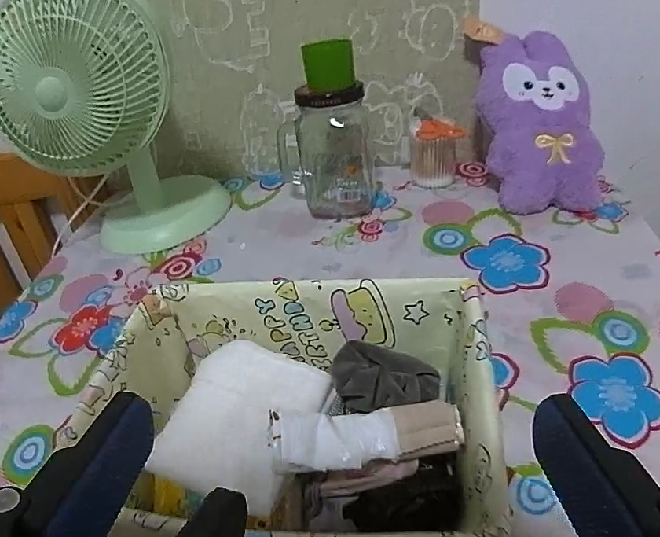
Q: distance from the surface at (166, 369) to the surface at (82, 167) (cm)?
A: 28.6cm
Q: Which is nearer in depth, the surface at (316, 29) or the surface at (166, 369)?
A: the surface at (166, 369)
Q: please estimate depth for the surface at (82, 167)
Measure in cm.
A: 45.4cm
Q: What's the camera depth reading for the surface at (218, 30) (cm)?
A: 55.3cm
